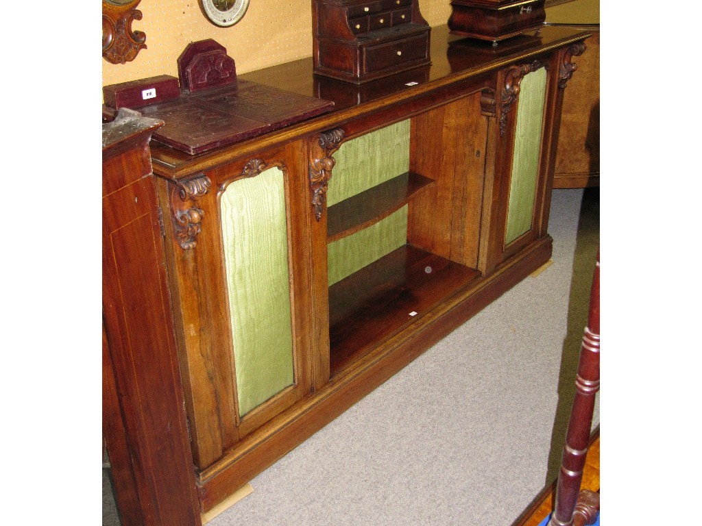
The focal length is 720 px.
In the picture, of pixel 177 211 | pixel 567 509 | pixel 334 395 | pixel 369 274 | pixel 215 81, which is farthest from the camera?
pixel 369 274

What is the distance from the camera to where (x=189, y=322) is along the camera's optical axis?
2.24 metres

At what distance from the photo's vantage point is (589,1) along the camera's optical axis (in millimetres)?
4859

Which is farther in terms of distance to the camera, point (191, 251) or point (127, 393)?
point (191, 251)

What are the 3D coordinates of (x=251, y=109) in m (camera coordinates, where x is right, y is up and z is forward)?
(-0.32, 0.49, 2.29)

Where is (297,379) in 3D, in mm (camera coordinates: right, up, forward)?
(-201, -443, 2719)

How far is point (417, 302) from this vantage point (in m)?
3.41

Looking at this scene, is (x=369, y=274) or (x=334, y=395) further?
(x=369, y=274)

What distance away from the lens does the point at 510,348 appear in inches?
136

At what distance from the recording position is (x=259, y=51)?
276 cm

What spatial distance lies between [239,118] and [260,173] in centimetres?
18

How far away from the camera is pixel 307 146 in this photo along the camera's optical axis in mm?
2355

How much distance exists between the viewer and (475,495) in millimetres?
2621

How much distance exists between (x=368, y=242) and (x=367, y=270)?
0.47ft

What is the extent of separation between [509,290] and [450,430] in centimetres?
120

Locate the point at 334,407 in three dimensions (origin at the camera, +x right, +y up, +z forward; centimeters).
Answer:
(-7, -59, 293)

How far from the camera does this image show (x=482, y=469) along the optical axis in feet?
9.00

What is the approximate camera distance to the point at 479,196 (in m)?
3.49

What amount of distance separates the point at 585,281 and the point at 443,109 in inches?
52.4

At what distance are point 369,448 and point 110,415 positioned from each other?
1309 millimetres

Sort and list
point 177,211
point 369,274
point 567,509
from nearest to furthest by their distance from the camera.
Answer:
point 567,509
point 177,211
point 369,274

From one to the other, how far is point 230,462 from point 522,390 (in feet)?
4.46

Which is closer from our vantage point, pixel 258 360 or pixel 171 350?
pixel 171 350
